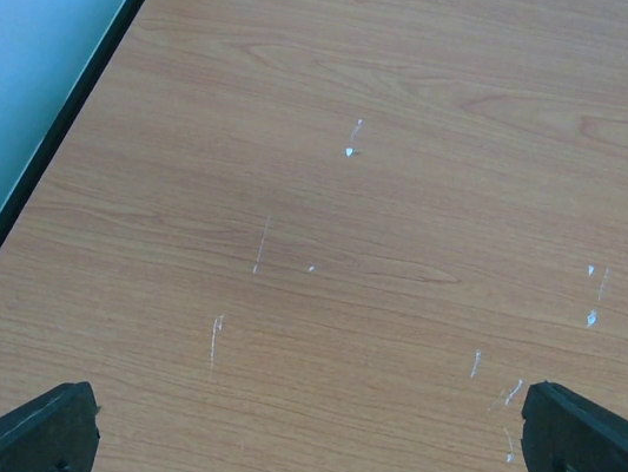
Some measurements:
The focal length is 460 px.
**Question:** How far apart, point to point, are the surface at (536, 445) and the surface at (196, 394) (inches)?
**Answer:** 9.4

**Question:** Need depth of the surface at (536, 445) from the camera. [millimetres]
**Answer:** 90

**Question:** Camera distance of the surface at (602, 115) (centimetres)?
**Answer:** 41.7

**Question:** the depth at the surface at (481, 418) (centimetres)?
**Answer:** 29.5

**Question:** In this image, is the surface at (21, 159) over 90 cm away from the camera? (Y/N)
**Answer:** N

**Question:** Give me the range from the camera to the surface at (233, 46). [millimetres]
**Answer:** 418

